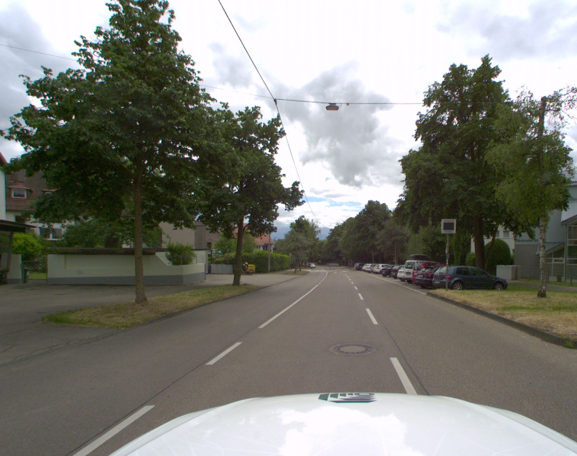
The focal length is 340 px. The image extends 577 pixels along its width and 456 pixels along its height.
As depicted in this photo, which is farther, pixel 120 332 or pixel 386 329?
pixel 120 332

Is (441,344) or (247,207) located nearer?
(441,344)

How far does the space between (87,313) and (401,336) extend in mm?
8185

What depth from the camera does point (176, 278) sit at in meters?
22.4

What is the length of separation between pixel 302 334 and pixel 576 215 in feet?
92.8

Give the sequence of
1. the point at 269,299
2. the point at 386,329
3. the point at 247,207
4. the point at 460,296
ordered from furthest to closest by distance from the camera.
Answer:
the point at 247,207 > the point at 269,299 > the point at 460,296 > the point at 386,329

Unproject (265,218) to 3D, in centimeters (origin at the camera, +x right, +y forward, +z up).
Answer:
(-137, 2413, 55)

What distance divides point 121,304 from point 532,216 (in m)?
14.5

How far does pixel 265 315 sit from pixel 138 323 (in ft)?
10.8

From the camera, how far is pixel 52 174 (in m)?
9.49

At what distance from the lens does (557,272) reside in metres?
27.7

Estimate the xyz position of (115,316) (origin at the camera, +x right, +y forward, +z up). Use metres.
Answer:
(-4.52, 9.78, -2.37)

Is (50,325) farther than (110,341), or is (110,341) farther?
(50,325)

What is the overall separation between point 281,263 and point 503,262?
1511 inches

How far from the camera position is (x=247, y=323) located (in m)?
8.84

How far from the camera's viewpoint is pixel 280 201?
69.6 ft

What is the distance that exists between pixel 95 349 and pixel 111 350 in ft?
1.40

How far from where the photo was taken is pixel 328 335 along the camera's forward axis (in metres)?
6.99

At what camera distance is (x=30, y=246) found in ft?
104

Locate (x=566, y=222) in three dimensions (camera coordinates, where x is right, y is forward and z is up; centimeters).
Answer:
(2233, 2458, 58)

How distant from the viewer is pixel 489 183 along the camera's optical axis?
19.4 m

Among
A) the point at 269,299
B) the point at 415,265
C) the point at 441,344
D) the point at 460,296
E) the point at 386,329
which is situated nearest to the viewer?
the point at 441,344

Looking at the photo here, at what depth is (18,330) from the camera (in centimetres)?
824
